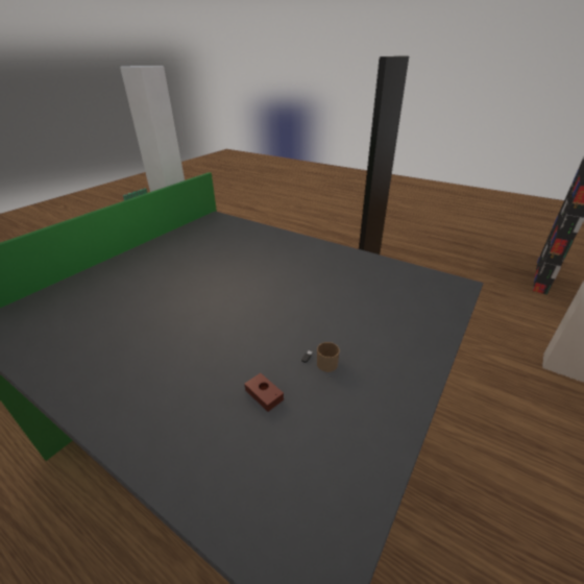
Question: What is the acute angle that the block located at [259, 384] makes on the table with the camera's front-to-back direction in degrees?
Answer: 43°

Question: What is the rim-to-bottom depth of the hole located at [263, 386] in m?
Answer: 0.016 metres

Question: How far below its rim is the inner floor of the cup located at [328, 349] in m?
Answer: 0.051 metres

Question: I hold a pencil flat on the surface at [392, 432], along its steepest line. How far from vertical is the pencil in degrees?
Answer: 90°

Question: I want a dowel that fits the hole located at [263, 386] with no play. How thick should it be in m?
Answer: 0.026 metres

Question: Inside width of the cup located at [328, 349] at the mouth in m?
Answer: 0.057 metres

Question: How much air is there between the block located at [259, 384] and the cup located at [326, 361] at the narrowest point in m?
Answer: 0.139 metres

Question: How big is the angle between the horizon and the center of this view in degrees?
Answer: 34°

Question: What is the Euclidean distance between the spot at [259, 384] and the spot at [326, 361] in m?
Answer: 0.187 metres

